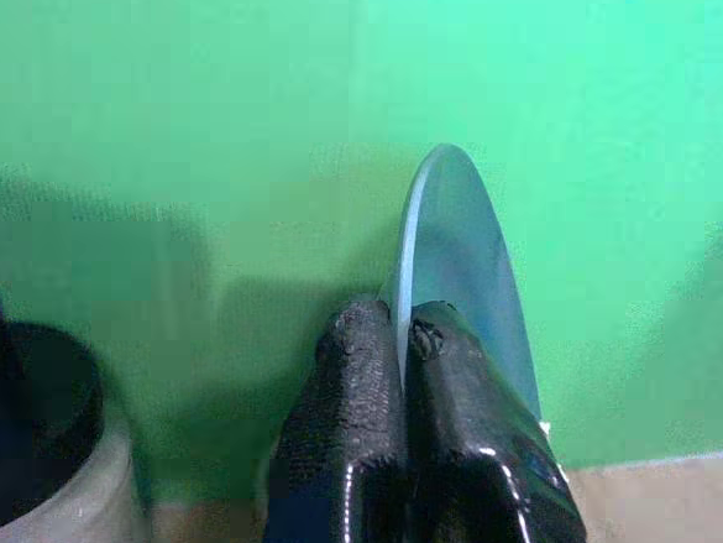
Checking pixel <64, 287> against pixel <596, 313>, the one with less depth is pixel <64, 287>.
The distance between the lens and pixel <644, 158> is 26.0 centimeters.
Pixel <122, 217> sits 22.8 centimeters from the camera.
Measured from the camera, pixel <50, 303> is 24.5 centimeters away.
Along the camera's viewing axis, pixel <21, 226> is 22.3 centimeters out.
